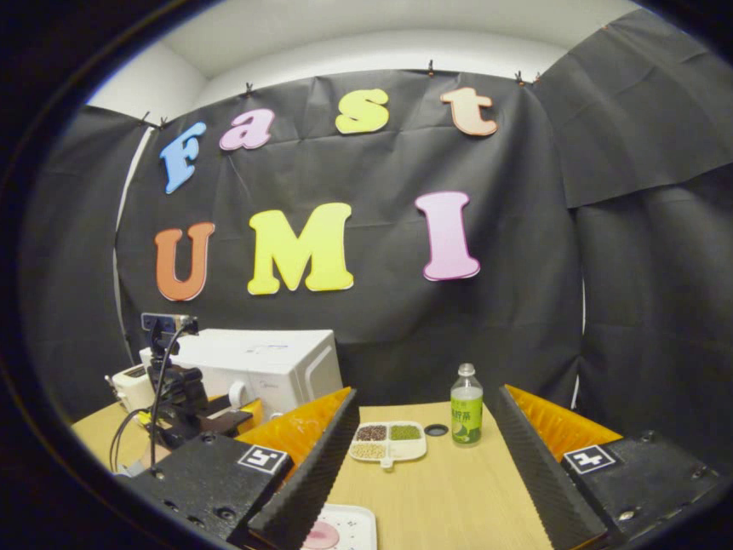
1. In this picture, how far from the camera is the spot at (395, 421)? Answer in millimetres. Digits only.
562
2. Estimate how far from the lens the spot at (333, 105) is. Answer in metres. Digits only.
0.827
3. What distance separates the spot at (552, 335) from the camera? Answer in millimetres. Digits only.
725
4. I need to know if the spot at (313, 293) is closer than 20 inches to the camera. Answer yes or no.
no
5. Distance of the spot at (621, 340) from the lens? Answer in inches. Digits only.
19.6
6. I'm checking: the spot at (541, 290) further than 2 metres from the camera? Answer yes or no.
no
